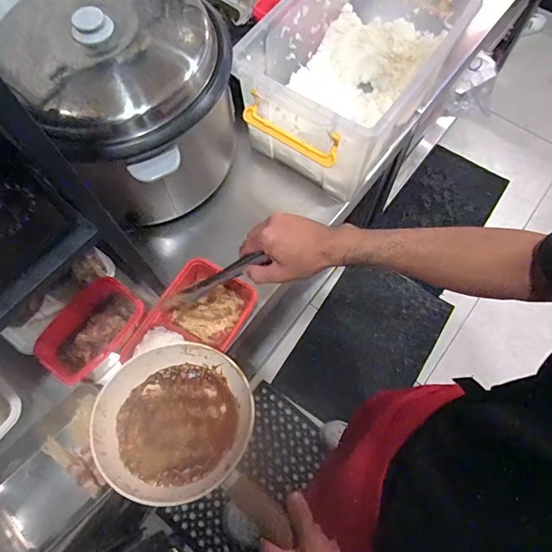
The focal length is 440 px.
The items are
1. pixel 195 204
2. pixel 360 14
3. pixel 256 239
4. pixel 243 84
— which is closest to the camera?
pixel 256 239

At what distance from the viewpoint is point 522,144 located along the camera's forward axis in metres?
1.859

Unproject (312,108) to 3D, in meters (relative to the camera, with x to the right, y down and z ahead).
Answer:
(0.056, -0.257, 0.667)

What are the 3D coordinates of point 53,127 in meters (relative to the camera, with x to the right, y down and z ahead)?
(-0.313, -0.208, 0.611)

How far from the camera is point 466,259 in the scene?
1.624 feet

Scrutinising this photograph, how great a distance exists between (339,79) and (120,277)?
25.52 inches

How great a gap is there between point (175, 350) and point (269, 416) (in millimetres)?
940

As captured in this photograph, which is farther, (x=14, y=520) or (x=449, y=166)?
(x=449, y=166)

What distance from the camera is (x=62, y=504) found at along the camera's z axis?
71.0 centimetres

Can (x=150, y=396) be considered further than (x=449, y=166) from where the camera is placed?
No

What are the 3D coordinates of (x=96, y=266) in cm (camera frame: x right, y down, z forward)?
(-31.0, -1.7, 76.1)

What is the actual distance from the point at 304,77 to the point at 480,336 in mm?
1177

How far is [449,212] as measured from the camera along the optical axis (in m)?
1.891

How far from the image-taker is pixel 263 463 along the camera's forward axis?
147.1cm

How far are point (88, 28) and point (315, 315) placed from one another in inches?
46.58

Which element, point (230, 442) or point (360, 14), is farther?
point (360, 14)

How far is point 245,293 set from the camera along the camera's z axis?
2.551 ft

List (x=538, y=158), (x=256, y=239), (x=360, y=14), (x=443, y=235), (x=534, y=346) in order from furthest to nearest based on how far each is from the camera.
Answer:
(x=538, y=158)
(x=534, y=346)
(x=360, y=14)
(x=256, y=239)
(x=443, y=235)

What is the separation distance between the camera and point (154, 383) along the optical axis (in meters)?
0.644

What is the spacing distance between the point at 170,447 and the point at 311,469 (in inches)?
39.75

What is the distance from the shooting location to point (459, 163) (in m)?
1.885

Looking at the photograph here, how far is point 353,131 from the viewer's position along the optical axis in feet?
2.187

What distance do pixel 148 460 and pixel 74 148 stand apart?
1.462ft
